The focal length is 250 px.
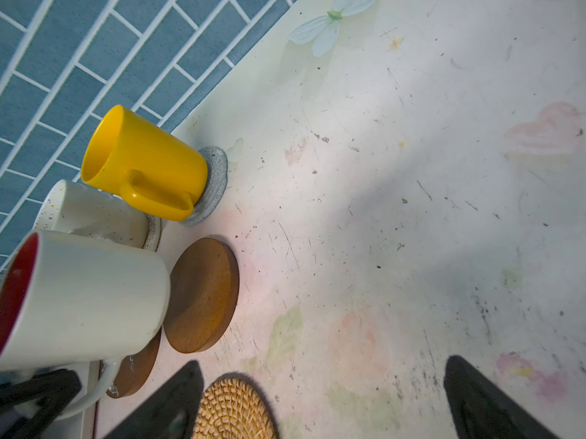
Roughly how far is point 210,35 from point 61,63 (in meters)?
0.202

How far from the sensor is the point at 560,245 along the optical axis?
0.384ft

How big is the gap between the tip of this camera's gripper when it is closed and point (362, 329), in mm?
87

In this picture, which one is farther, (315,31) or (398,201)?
(315,31)

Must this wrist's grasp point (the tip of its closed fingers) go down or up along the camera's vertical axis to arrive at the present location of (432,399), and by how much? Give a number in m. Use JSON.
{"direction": "down", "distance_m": 0.044}

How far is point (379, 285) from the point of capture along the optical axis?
169mm

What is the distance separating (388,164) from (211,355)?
233 mm

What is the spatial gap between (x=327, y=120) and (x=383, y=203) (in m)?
0.107

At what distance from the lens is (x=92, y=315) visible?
174 mm

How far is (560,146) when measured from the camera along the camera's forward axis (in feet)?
0.427

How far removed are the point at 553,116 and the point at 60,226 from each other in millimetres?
452

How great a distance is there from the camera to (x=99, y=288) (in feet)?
0.585

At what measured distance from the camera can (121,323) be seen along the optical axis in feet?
0.616

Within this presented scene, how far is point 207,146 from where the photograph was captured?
1.178 feet

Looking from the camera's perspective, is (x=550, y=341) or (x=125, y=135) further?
(x=125, y=135)

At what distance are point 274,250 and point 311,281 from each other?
0.170 feet

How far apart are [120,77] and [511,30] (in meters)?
0.488

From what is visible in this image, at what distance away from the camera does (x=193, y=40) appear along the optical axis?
396 millimetres

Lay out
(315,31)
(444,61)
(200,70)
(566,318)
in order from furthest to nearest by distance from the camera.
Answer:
(200,70) → (315,31) → (444,61) → (566,318)

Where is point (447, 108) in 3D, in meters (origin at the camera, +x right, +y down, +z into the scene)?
(0.117, -0.078, 0.178)

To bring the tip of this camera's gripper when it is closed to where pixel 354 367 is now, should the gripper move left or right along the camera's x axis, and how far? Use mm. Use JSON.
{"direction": "right", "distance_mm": 33}

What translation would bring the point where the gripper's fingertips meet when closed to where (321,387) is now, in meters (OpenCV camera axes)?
(0.011, 0.059, 0.081)

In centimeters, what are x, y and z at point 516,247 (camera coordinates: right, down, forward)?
(12.9, 1.5, 12.8)

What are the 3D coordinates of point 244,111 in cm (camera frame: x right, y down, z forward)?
(-6.1, -13.3, 34.3)

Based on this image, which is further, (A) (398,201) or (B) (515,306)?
(A) (398,201)

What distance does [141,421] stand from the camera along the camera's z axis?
2.70 inches

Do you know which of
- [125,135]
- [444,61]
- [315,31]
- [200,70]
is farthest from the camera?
[200,70]
